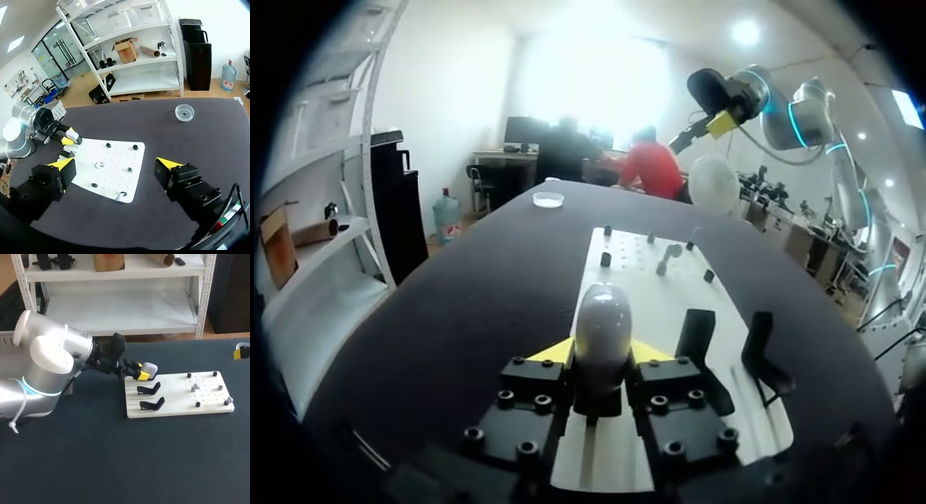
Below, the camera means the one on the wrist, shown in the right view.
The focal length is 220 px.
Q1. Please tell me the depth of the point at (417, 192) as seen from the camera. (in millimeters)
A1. 1002 mm

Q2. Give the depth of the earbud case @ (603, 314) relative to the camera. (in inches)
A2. 3.3 in

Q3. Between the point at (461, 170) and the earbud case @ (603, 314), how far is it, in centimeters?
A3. 247.3 cm

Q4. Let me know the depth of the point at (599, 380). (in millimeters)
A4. 79 mm

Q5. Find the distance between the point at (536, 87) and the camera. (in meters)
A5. 2.163 m

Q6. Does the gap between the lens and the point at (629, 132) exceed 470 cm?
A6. no

